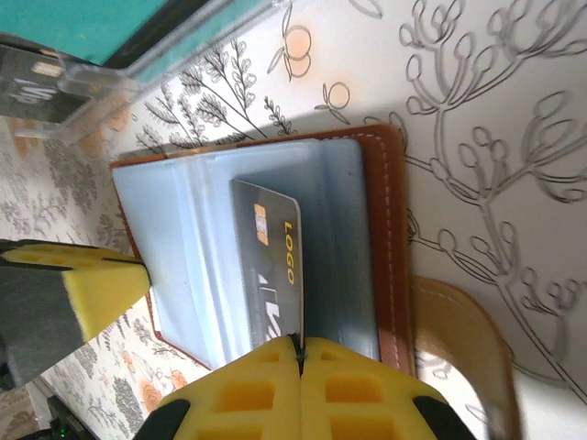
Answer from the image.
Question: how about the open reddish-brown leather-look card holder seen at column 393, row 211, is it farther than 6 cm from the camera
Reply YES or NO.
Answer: YES

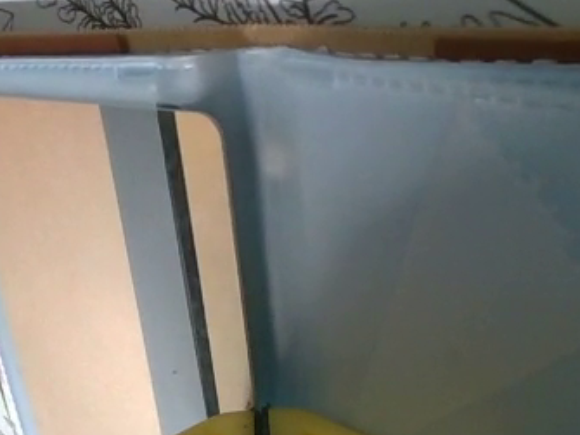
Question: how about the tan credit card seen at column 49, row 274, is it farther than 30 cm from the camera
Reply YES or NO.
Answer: NO

